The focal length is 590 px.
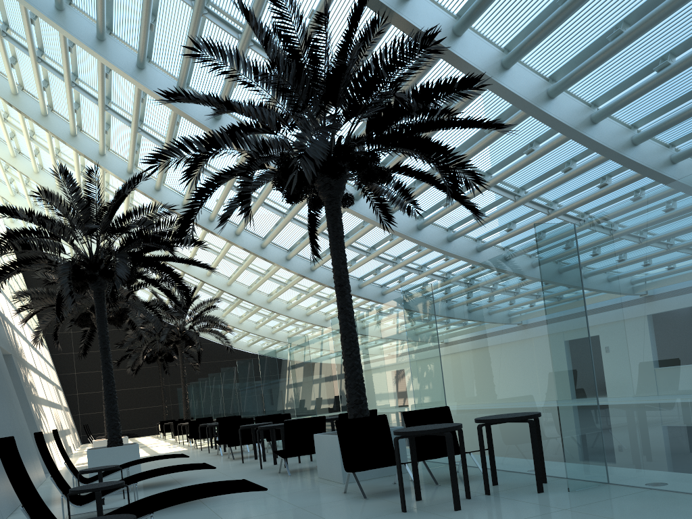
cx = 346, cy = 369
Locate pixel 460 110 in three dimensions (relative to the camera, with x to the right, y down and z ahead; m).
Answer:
(2.08, -4.71, 10.72)

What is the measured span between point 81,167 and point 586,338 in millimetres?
20671

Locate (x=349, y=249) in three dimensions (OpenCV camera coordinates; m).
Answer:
(0.09, -3.75, 18.37)

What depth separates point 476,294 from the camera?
7.63 m

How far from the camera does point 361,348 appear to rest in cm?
1108

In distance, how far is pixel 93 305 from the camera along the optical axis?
1792 cm

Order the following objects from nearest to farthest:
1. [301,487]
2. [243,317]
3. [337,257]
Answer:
1. [301,487]
2. [337,257]
3. [243,317]

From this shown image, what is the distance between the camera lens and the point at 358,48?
667cm

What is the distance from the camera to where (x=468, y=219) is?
50.6 ft

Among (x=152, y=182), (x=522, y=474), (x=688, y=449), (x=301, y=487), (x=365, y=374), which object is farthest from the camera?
(x=152, y=182)

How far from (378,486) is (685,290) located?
4.00m

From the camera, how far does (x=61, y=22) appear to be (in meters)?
12.7

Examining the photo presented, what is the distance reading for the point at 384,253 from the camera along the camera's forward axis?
18.8 m

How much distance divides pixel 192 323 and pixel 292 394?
41.9 ft

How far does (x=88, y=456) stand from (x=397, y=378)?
660 cm

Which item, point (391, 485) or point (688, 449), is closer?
point (688, 449)

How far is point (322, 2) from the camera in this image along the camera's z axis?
947 centimetres

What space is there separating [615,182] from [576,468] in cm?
840

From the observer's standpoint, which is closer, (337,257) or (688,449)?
(688,449)

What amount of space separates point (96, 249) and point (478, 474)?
9.63 m

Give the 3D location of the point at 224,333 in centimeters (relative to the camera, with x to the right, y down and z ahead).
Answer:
(-744, -218, 3612)

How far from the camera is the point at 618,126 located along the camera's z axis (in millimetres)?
10305

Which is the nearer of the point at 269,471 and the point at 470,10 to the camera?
the point at 470,10
